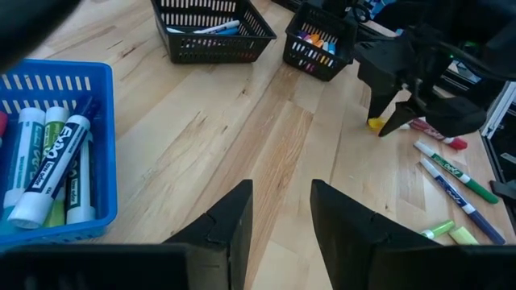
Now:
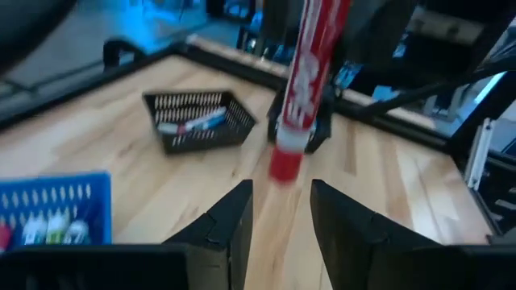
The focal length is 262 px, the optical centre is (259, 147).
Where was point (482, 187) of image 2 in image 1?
[495, 137]
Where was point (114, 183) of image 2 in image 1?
[116, 84]
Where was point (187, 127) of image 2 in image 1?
[197, 32]
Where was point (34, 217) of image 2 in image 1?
[31, 106]
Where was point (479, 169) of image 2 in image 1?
[496, 119]
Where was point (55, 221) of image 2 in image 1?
[53, 113]
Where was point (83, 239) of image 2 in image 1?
[83, 134]
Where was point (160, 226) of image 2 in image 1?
[164, 133]
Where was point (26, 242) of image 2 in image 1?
[23, 130]
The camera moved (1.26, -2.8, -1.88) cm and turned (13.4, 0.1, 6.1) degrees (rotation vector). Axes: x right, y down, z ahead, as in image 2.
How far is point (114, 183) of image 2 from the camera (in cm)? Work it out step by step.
Same point in image 1: (116, 84)
Lens distortion: small
With the camera's turn undone = (116, 84) rotated by (-13.4, -0.1, -6.1) degrees = (116, 161)
Shift in y = 161 - 183 = -22 px
Pixels from centre = 161 - 147 = 14 px
Depth = (focal length * move down - pixels from centre * move ahead) / shift = (262 * (-2.8) - 14 * (-1.88)) / (-22) = (-733.6 - (-26.32)) / (-22) = -707.28 / (-22) = 32.1 cm
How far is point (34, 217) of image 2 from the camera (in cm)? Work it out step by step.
Same point in image 1: (31, 106)
Lens distortion: small
With the camera's turn undone = (31, 106) rotated by (-13.4, -0.1, -6.1) degrees = (30, 192)
Shift in y = 192 - 217 = -25 px
Pixels from centre = 192 - 147 = 45 px
Depth = (focal length * move down - pixels from centre * move ahead) / shift = (262 * (-2.8) - 45 * (-1.88)) / (-25) = (-733.6 - (-84.6)) / (-25) = -649 / (-25) = 26.0 cm
